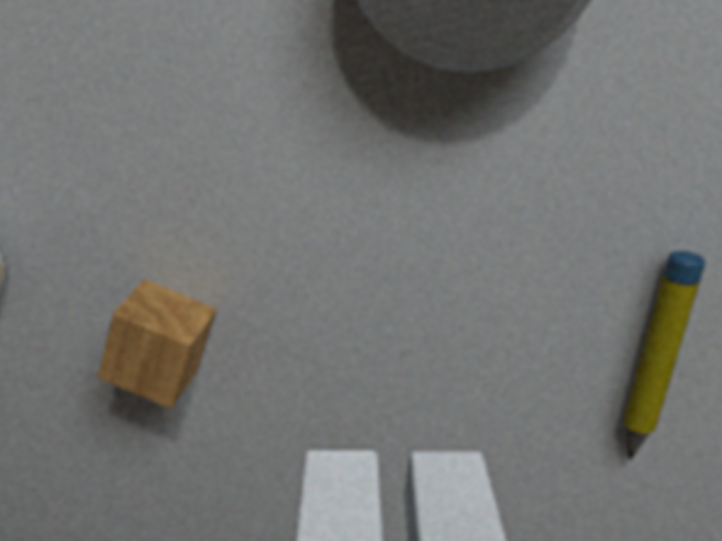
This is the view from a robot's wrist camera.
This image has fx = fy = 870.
The scene depth at the block near 157,342 is 0.360 m.
The straight-line distance between the marker near 662,347 and the block near 157,342 is 0.204 m.
Seen from the camera, the marker near 662,347 lies at a depth of 0.348 m.
The estimated depth of the spot at 98,337 from the camera is 0.409 m.
The picture puts the spot at 318,179 at a depth of 0.358 m.
Measured from the camera, the spot at 3,115 is 0.371 m away.
